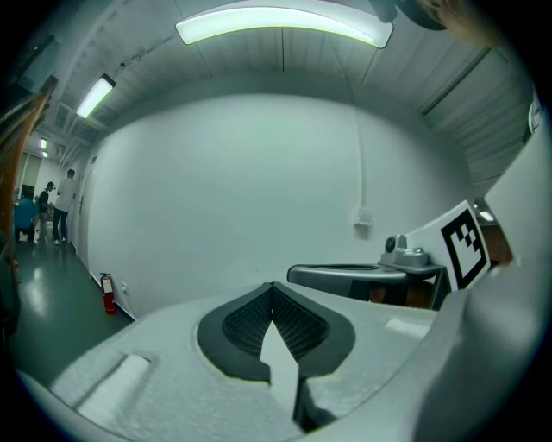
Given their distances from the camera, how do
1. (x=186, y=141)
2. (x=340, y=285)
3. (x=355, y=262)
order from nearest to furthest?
(x=340, y=285)
(x=355, y=262)
(x=186, y=141)

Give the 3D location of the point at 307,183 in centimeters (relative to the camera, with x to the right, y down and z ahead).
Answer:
(17.6, -20.2, 68.6)

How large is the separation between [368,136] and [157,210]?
153.2 centimetres

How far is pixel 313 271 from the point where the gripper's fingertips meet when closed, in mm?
29

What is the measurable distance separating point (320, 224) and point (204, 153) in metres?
0.826

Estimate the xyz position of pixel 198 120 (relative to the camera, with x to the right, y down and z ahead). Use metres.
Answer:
(-0.566, -0.743, 0.744)

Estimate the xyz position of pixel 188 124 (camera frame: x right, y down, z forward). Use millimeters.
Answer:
(-656, -725, 746)

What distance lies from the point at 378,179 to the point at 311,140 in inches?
18.93

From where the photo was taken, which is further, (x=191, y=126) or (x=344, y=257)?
(x=191, y=126)

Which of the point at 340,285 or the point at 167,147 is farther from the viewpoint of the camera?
the point at 167,147

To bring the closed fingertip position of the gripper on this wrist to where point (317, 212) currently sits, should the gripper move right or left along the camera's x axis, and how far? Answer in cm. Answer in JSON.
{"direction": "right", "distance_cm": 21.9}

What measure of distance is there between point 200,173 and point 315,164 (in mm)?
688

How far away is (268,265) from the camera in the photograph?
0.669m

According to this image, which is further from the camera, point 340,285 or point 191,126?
point 191,126

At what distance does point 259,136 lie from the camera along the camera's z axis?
2.343ft

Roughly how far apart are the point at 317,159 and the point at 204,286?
3.272ft

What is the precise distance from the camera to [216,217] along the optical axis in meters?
0.694

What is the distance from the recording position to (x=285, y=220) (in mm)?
679

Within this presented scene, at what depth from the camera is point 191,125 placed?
743 mm

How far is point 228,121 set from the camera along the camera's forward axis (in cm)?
73.1

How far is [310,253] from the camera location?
66.5 centimetres

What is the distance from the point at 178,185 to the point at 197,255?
0.467 m

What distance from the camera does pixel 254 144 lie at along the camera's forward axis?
71.2 centimetres

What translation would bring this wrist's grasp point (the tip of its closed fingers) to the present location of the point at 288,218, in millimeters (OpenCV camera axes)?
(62, -62, 569)

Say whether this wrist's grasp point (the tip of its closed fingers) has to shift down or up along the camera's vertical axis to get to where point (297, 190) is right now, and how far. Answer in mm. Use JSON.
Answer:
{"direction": "up", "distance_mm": 216}

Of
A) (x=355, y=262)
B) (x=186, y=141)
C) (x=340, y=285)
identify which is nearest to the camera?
(x=340, y=285)

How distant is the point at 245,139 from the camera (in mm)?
717
